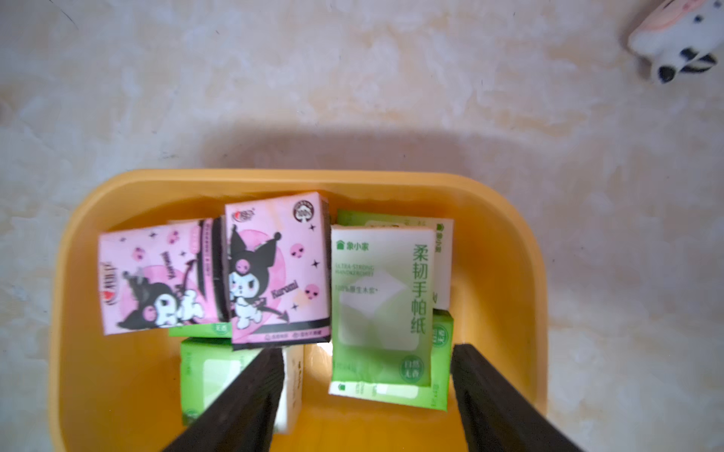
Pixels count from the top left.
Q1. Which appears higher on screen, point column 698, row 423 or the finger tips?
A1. the finger tips

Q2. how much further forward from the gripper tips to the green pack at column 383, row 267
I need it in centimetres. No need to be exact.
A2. 4

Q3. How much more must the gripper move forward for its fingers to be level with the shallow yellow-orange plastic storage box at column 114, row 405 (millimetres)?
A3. 25

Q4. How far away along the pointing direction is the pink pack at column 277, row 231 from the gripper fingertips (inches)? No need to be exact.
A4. 2

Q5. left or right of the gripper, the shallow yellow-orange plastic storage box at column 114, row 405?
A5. left

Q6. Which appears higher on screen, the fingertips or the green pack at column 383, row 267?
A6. the green pack at column 383, row 267

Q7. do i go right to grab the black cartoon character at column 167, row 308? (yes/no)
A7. no

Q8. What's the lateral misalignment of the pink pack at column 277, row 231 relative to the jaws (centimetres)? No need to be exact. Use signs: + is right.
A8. -5

